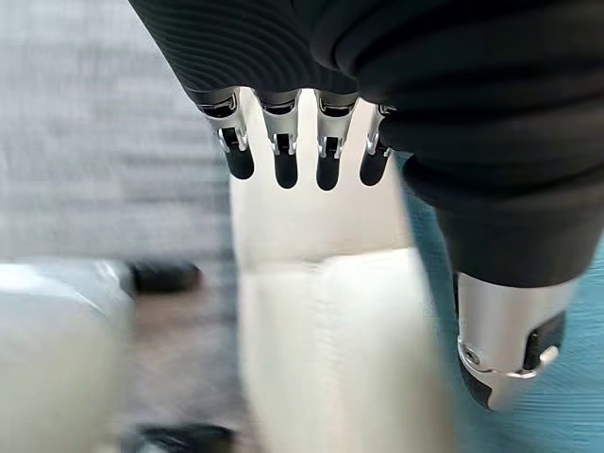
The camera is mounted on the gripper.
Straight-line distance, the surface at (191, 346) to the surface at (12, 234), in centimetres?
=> 37.1
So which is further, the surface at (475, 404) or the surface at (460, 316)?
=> surface at (475, 404)
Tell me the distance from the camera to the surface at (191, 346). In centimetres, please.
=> 56.8
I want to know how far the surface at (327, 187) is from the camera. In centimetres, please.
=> 18.4
